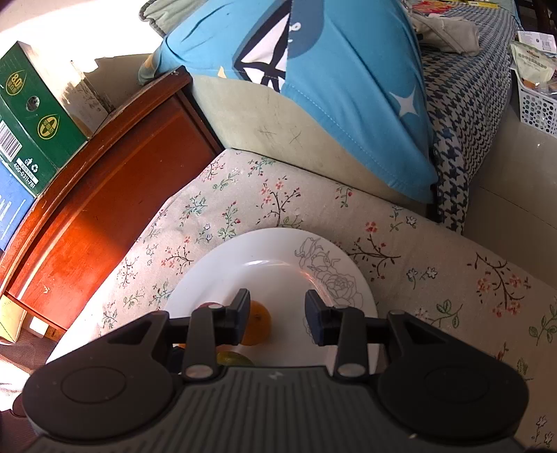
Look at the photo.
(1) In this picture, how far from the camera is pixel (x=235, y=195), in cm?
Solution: ~31.8 centimeters
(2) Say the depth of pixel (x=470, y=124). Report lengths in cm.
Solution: ~27.4 centimeters
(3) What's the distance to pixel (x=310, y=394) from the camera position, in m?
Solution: ~0.049 meters
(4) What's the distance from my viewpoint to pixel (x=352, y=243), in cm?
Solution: ~20.7 centimeters
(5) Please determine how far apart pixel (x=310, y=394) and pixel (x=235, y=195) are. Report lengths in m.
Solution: ~0.287 meters
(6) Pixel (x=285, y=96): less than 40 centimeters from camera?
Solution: Yes
